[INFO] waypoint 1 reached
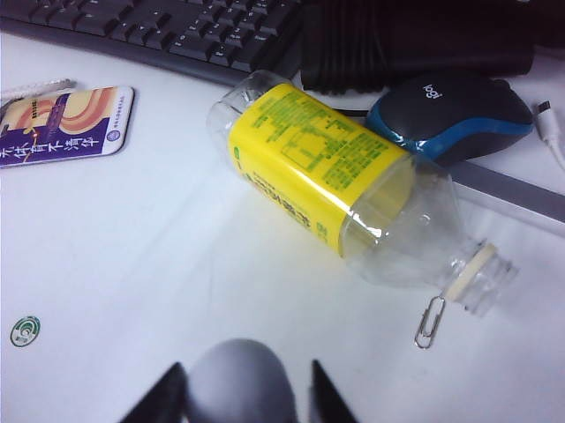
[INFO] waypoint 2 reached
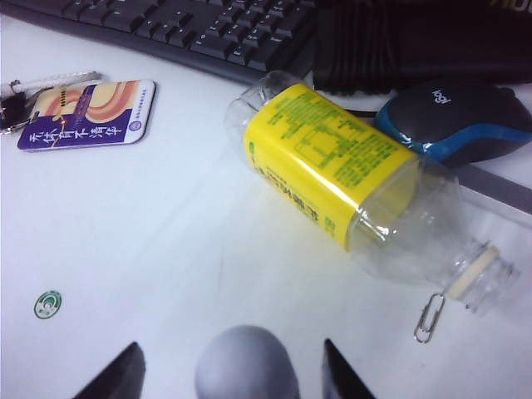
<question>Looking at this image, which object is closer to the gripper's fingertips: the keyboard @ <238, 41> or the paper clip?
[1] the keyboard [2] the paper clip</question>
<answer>2</answer>
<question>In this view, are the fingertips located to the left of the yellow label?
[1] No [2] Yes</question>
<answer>2</answer>
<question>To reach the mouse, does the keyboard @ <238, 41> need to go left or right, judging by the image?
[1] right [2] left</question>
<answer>1</answer>
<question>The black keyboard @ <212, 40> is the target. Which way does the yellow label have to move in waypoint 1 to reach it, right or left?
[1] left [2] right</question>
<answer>1</answer>
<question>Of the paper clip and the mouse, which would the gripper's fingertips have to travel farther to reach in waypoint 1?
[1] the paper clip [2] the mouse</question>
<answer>2</answer>
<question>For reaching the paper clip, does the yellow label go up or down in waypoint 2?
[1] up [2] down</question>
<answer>2</answer>
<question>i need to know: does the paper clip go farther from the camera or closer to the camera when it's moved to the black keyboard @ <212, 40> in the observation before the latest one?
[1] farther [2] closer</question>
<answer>1</answer>
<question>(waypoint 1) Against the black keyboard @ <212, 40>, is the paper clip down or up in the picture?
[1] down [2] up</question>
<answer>1</answer>
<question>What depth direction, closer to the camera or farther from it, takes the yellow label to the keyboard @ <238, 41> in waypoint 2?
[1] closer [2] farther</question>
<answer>2</answer>
